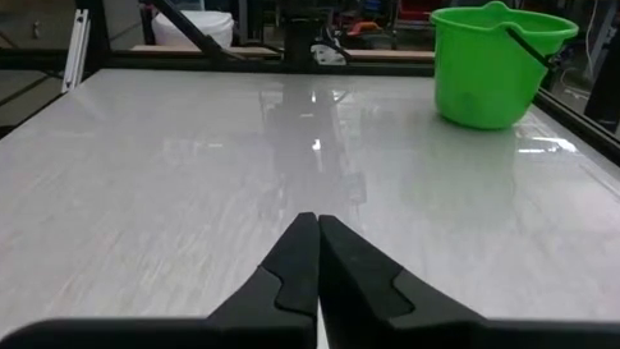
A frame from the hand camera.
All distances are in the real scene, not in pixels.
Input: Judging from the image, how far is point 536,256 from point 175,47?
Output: 66.1 centimeters
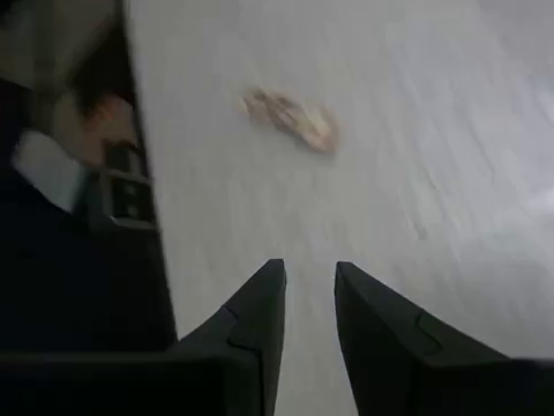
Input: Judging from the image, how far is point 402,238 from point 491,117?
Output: 7.7 centimeters
